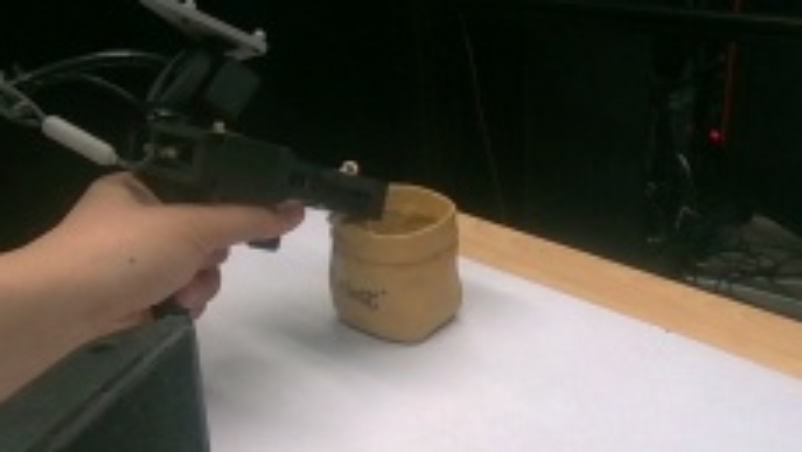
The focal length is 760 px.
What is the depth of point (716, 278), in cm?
199.6
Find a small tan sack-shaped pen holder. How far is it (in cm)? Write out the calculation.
Location: (397, 278)
Edges: (395, 183), (395, 341)
Span in the image = 341 - 183 = 158 px
Real span ≈ 10.1 cm
Distance from the camera = focal length · real span / span in the image = 760 · 10.1 / 158 = 48.6 cm
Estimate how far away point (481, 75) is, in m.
1.59
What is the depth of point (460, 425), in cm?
40.2
